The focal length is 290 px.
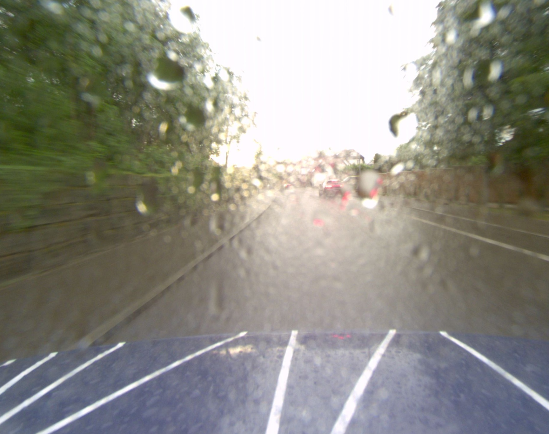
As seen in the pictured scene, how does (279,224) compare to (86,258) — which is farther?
(279,224)

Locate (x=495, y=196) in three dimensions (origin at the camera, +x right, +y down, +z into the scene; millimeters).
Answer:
(9526, -892, 11649)

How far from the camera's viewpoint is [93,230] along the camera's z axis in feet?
22.5

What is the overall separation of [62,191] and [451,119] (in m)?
13.5

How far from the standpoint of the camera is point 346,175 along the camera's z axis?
43.4m

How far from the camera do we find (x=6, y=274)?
4863 mm

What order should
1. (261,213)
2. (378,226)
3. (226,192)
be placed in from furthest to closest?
(226,192), (261,213), (378,226)

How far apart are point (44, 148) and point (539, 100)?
13.7 m

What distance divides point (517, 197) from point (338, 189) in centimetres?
1422

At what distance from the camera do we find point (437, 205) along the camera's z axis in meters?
14.3

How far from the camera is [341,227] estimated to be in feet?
32.4

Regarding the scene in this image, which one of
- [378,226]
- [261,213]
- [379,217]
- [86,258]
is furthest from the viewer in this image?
[261,213]

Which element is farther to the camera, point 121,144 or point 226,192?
point 226,192

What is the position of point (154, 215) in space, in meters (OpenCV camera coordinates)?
(-3.65, -0.09, 9.32)

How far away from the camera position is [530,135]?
10055 millimetres

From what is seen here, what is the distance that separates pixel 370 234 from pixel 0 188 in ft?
26.8

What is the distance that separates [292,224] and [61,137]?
7438 millimetres

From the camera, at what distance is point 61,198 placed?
6119 millimetres

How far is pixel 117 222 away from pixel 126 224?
1.07 feet

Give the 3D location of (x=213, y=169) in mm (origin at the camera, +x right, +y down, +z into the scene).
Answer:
(-3393, -2759, 16552)

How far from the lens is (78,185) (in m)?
6.72

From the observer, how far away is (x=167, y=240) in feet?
28.1
